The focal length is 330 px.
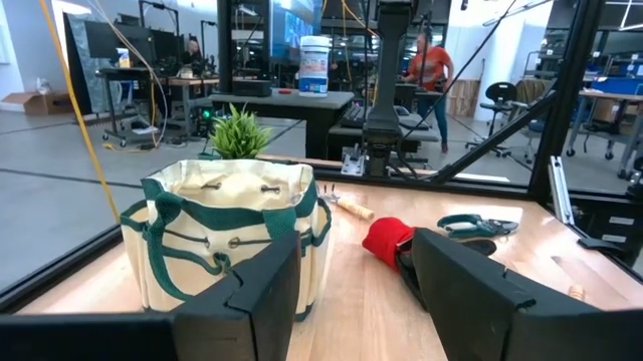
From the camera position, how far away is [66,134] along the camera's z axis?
4.574 meters

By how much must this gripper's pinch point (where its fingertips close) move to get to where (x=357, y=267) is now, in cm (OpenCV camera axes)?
(3.4, 9.2, 32.6)

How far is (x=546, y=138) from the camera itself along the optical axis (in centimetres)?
67.5

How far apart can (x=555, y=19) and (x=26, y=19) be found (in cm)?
797.7

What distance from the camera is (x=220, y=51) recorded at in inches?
43.96

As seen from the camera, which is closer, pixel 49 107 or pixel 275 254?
pixel 275 254

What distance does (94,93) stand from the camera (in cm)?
436.8

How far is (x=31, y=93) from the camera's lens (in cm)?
527.1

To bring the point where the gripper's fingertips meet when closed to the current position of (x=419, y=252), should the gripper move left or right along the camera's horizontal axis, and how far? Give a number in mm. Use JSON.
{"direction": "right", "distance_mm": 19}

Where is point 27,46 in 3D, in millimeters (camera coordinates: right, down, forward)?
(-4706, -2184, 5122)

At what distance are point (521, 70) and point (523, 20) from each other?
692 millimetres

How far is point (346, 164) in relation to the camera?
82.6 centimetres

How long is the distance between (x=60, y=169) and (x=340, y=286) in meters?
3.925

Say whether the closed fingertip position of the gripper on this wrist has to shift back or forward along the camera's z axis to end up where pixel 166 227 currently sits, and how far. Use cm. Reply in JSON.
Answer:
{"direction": "forward", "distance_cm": 15.2}

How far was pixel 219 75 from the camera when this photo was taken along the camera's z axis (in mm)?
1144

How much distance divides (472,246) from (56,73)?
23.679 ft

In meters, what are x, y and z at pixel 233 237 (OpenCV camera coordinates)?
(-0.073, 0.043, 0.263)

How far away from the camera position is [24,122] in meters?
4.925

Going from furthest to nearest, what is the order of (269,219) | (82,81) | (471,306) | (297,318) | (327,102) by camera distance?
(82,81) > (327,102) > (297,318) > (269,219) > (471,306)

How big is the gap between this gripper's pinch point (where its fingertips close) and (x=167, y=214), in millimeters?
201

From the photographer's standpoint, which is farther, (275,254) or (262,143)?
(262,143)

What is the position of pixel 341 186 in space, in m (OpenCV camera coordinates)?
(0.038, 0.005, 0.736)

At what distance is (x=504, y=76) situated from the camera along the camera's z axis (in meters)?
4.891

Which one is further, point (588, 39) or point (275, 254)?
point (588, 39)

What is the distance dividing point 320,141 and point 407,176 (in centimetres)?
42.0

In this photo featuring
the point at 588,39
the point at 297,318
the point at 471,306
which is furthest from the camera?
the point at 588,39

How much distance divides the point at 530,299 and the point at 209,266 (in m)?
0.253
